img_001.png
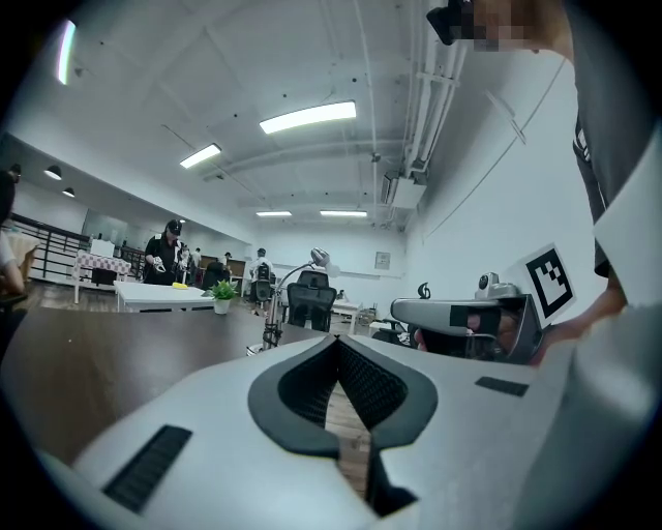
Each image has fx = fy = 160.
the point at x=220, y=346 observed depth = 1.6 feet.
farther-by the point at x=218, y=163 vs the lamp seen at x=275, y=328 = 8.0 feet.
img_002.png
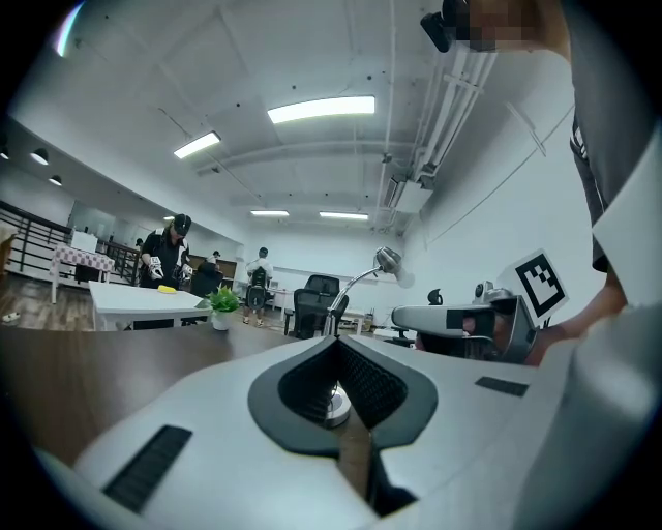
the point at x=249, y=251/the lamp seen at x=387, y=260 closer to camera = The lamp seen at x=387, y=260.
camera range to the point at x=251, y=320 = 10.2 feet.
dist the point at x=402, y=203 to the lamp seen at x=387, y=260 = 9.6 feet.
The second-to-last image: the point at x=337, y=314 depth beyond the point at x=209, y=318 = 11.2 feet.
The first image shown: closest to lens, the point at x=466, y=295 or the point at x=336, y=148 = The point at x=466, y=295.
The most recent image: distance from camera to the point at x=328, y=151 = 8.1 feet.
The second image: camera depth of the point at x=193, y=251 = 16.4 feet.
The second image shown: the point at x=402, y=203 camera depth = 9.1 feet.
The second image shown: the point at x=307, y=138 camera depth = 7.5 feet.
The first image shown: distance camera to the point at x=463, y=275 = 4.6 feet.
